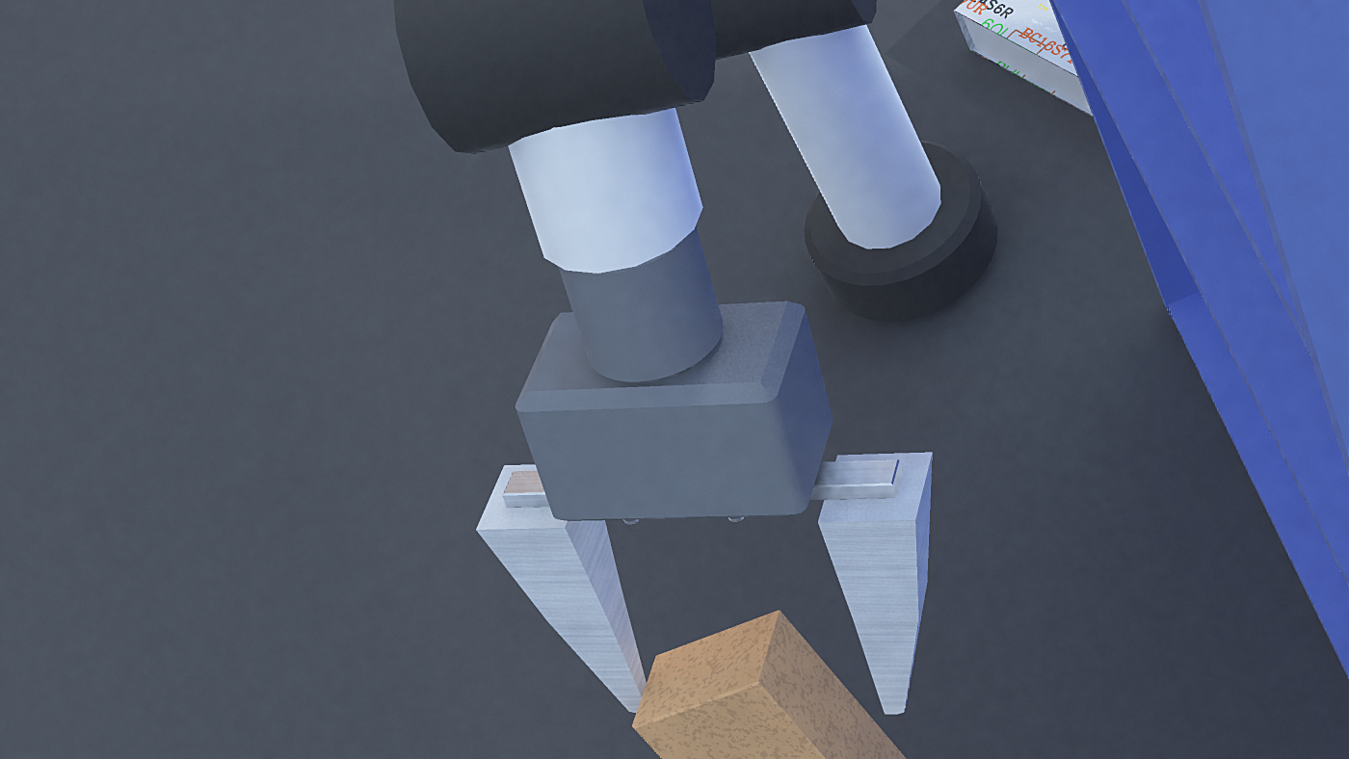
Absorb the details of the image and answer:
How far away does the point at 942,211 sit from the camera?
1.151m

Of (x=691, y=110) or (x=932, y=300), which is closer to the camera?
(x=932, y=300)

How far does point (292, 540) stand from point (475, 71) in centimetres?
57.9

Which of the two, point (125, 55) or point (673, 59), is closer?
point (673, 59)

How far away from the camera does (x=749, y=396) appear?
2.461ft

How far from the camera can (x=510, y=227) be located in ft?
4.266

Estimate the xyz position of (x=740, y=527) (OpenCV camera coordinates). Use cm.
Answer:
(2.9, 6.5, 113.4)

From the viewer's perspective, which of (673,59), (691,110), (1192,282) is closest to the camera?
(673,59)

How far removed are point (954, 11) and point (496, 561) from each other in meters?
0.341

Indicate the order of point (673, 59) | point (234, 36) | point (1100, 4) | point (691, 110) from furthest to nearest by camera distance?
point (234, 36), point (691, 110), point (1100, 4), point (673, 59)

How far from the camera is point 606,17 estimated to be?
2.210ft

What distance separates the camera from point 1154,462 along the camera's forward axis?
107.3 cm

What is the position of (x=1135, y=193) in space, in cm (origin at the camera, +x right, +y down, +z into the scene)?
(18.8, -7.6, 105.2)

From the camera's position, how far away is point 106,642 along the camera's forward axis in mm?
1236

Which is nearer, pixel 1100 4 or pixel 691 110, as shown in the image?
pixel 1100 4

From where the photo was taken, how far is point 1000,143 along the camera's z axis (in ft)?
3.971

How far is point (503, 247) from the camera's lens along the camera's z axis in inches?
50.94

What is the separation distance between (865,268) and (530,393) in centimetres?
40.0

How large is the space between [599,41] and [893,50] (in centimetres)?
61.4

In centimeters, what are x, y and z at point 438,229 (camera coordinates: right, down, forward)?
(-12.0, -7.7, 131.9)

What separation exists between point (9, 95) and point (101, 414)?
0.937 feet

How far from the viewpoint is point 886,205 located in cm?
113.0

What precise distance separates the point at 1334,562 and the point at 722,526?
10.68 inches
